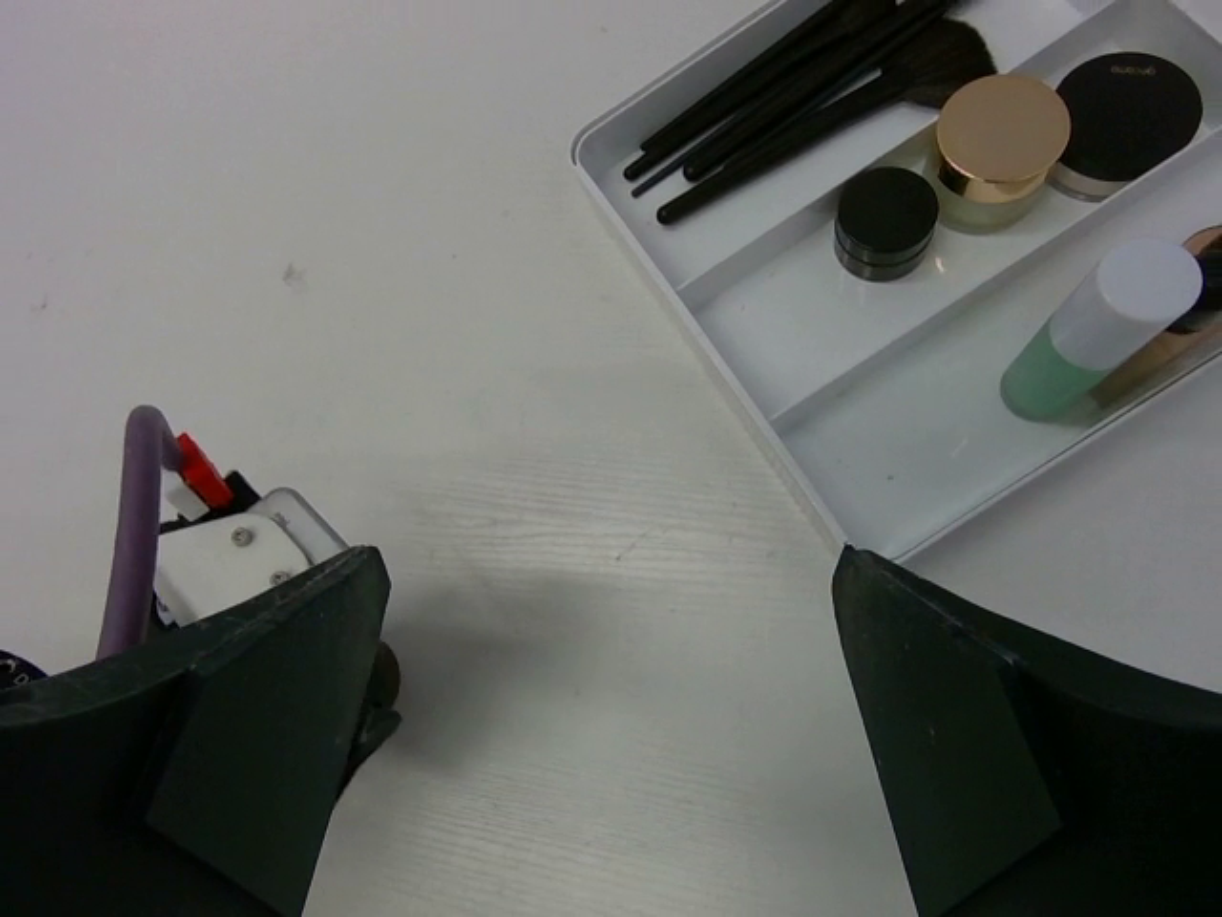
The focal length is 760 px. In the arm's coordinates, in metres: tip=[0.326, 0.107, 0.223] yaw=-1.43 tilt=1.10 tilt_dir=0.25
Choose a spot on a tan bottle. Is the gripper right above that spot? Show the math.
Tan bottle: at (1194, 335)
Where the gripper would land: (712, 605)
Error right in the image ≈ 0.188 m
Error up in the image ≈ 0.095 m
Image right, in the arm's axes = (cos(yaw), sin(yaw)) = (cos(-1.43), sin(-1.43)) = (0.140, -0.990)
Image up, in the arm's axes = (-sin(yaw), cos(yaw)) = (0.990, 0.140)
Move = error right × image right + error up × image up = 0.188 × (0.140, -0.990) + 0.095 × (0.990, 0.140) = (0.120, -0.173) m
Goal = tip + move = (0.326, 0.107) + (0.120, -0.173) = (0.446, -0.066) m
Distance to move = √(0.120² + (-0.173)²) = 0.211 m
Lined up (within 0.02 m)? 0.211 ≥ 0.02, so no
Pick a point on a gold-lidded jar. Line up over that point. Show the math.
Gold-lidded jar: at (1003, 128)
Where the gripper would land: (712, 605)
Error right in the image ≈ 0.140 m
Error up in the image ≈ 0.205 m
Image right, in the arm's axes = (cos(yaw), sin(yaw)) = (cos(-1.43), sin(-1.43)) = (0.140, -0.990)
Image up, in the arm's axes = (-sin(yaw), cos(yaw)) = (0.990, 0.140)
Move = error right × image right + error up × image up = 0.140 × (0.140, -0.990) + 0.205 × (0.990, 0.140) = (0.223, -0.110) m
Goal = tip + move = (0.326, 0.107) + (0.223, -0.110) = (0.549, -0.003) m
Distance to move = √(0.223² + (-0.110)²) = 0.249 m
Lined up before the move (within 0.02 m)? 0.249 ≥ 0.02, so no
